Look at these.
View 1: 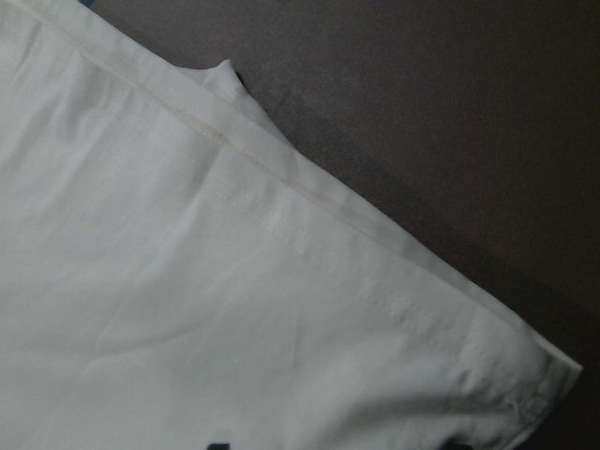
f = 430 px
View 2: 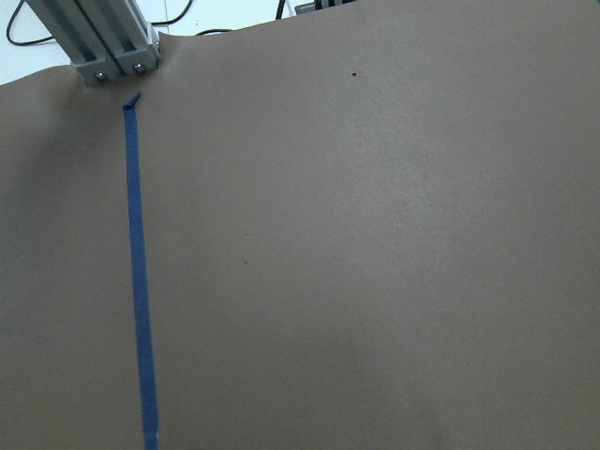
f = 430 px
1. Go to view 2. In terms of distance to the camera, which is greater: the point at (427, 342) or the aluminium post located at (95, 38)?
The aluminium post located at (95, 38) is further away.
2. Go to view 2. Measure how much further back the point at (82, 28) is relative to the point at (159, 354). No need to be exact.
About 49 millimetres further away.
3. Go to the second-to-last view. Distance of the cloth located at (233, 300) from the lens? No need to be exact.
About 180 millimetres from the camera.
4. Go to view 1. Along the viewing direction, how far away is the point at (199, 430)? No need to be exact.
It's roughly 170 millimetres from the lens.
